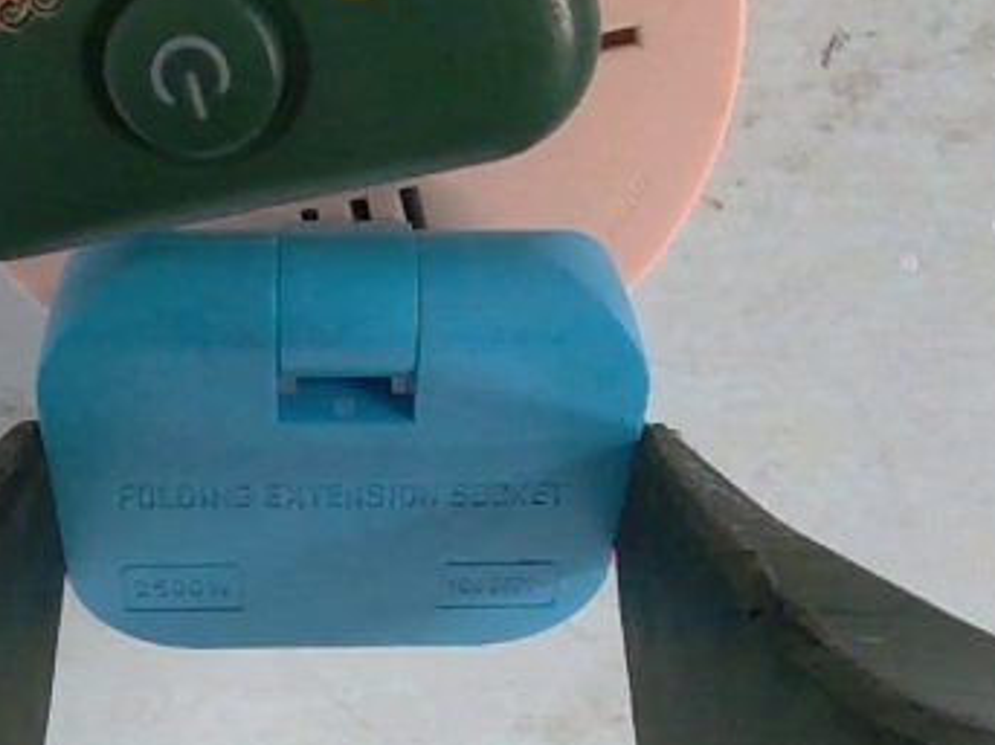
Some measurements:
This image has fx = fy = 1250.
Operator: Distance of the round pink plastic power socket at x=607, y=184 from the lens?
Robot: Approximately 6.1 in
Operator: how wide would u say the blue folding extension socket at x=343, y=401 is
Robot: Approximately 2.5 in
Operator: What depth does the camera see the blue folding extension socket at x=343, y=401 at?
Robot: Approximately 5.3 in
